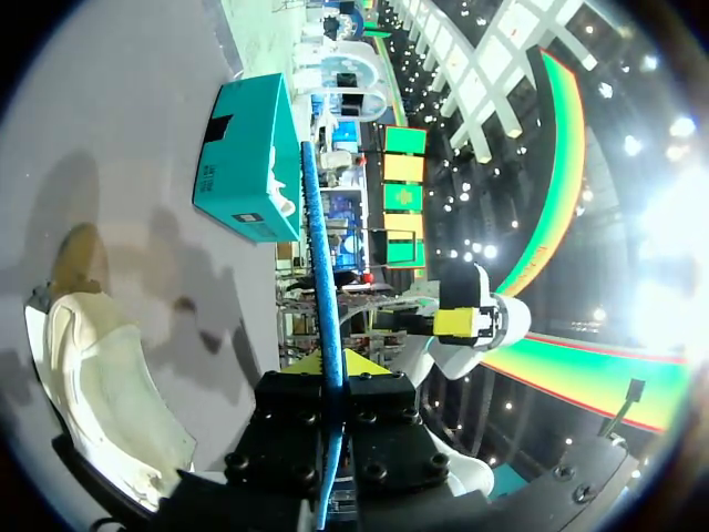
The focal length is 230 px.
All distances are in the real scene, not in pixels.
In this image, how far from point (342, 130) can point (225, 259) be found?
22.448ft

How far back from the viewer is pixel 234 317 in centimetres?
49.8

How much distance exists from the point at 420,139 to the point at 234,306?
7.44 meters

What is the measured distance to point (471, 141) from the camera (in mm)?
4498

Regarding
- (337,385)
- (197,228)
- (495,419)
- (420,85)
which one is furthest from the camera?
(420,85)

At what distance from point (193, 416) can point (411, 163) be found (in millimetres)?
7591

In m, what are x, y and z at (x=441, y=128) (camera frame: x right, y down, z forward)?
(2.935, -4.177, 5.887)

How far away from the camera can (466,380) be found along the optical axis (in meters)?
4.91

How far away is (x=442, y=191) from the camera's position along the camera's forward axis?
632.0 centimetres

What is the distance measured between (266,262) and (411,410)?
2.654ft

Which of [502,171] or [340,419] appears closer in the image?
[340,419]

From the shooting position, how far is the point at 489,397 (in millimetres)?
4049

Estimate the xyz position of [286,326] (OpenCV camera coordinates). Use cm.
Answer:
(-71.1, 74.5, 268.1)

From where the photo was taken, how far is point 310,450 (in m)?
0.05

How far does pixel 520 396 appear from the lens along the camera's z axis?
3.22m

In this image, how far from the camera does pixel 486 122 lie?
13.800ft

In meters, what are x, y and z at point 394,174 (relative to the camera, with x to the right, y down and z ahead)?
(1.505, -2.745, 6.722)

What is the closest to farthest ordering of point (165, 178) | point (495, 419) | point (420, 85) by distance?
1. point (165, 178)
2. point (495, 419)
3. point (420, 85)

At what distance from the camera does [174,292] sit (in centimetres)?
27.8

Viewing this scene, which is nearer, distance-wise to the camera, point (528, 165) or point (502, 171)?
point (528, 165)

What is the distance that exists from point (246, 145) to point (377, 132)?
7.37 metres

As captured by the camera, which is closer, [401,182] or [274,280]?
[274,280]

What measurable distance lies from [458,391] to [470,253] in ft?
12.24
